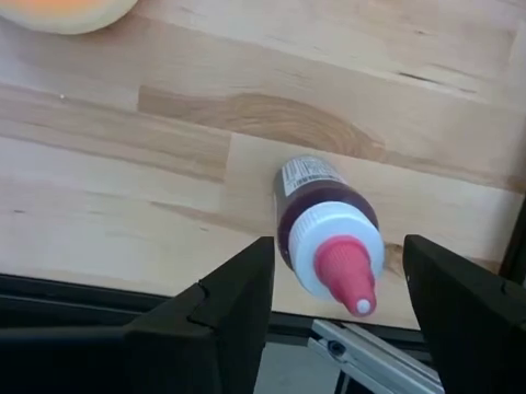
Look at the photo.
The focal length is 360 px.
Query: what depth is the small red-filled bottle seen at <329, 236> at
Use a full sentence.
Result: Measured from the camera, the small red-filled bottle seen at <329, 236> is 10.5 cm away.
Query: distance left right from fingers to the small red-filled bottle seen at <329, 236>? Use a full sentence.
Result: The sideways correction needed to align the end effector with the small red-filled bottle seen at <329, 236> is 0.6 cm to the left.
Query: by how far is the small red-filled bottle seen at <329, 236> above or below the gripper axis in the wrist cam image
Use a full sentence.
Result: Seen from the wrist camera, the small red-filled bottle seen at <329, 236> sits off the gripper axis vertically, at 0.8 cm up.
